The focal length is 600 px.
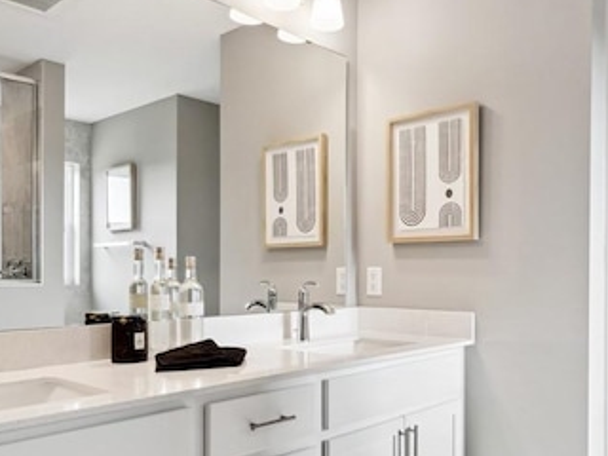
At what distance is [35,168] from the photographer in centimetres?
170

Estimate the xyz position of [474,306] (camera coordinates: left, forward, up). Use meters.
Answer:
(-0.64, 2.19, -0.30)

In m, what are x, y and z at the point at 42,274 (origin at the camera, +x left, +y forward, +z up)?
(0.71, 1.71, -0.13)

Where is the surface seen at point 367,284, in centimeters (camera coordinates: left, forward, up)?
(-28, 255, -24)

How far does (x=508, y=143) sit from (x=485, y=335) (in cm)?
70

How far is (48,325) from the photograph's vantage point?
1696 mm

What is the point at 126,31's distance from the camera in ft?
6.29

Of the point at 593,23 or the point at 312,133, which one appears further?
the point at 312,133

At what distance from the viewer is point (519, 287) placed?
206 centimetres

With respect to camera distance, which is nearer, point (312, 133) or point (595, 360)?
point (595, 360)

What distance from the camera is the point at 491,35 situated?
219 cm

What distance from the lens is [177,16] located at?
202 centimetres

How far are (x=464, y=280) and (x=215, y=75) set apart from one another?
1.16m

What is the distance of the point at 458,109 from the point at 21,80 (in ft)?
4.72

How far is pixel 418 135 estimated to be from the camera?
7.74ft

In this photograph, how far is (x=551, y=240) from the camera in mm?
1987

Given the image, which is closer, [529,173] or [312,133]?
[529,173]

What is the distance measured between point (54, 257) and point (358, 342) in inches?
44.3

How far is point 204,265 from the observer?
6.79 ft

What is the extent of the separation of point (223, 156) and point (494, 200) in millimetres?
991

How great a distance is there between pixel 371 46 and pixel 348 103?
0.26 meters
